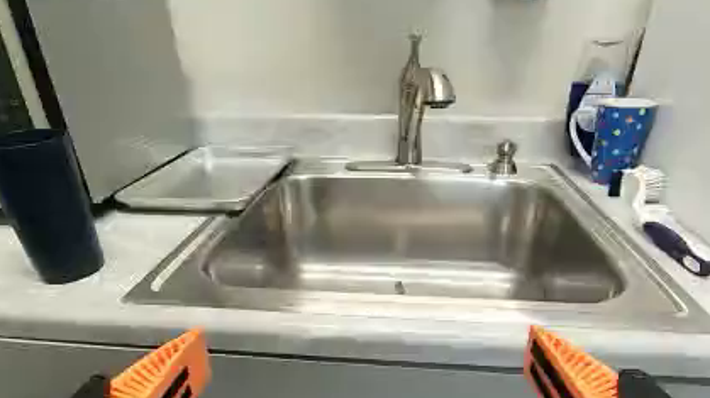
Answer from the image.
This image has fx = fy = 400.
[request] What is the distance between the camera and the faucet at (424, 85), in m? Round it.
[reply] About 0.57 m.
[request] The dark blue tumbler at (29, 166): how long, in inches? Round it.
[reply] About 7 in.
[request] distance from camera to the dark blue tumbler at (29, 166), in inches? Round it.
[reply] About 15 in.
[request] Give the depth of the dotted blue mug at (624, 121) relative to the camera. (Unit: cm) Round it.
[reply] About 63 cm.
